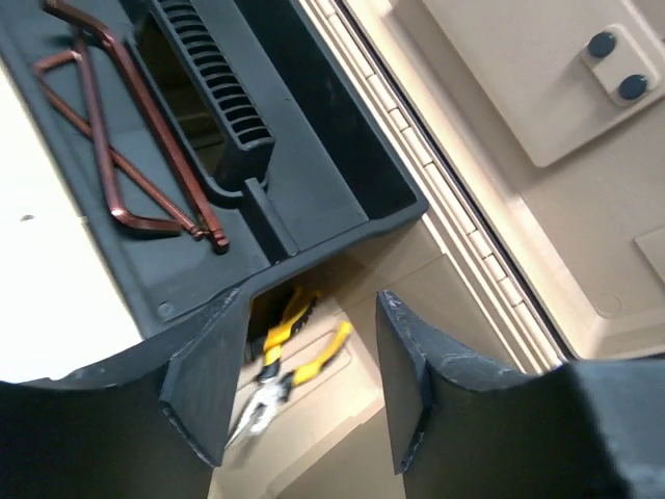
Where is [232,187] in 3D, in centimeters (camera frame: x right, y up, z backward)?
(-5.8, 4.2, -25.8)

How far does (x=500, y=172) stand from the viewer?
0.300 metres

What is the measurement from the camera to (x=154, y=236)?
238 millimetres

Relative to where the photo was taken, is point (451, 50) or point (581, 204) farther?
point (451, 50)

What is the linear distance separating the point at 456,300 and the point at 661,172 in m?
0.144

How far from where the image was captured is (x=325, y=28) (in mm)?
307

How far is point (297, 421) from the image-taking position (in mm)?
359

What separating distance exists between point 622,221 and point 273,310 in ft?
0.909

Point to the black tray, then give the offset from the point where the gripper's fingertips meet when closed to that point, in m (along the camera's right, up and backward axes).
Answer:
(311, 178), offset (-0.005, 0.073, -0.159)

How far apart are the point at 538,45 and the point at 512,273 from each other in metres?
0.145

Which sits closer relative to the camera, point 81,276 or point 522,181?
point 81,276

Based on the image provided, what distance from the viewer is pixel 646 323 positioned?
26.0 cm

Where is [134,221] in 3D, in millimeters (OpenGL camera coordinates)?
(-105, 17, -224)

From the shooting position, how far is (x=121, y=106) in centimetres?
26.0

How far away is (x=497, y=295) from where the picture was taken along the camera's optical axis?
0.928 feet

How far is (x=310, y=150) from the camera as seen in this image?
0.318 meters

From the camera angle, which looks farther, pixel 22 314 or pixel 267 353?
pixel 267 353

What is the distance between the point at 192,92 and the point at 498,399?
25.5 centimetres
